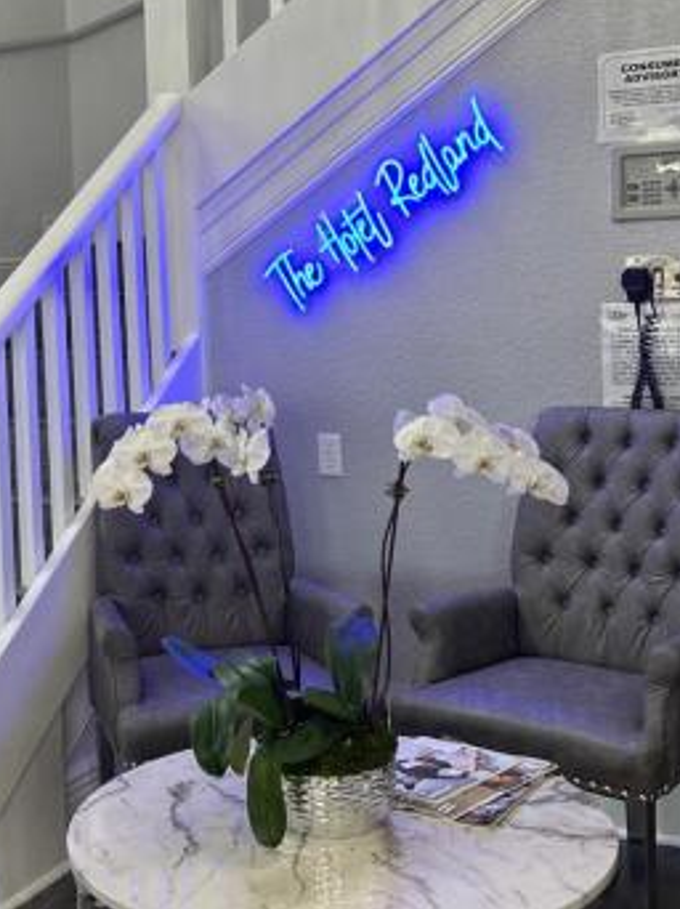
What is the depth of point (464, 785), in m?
2.64
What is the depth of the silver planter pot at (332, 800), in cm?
228.9
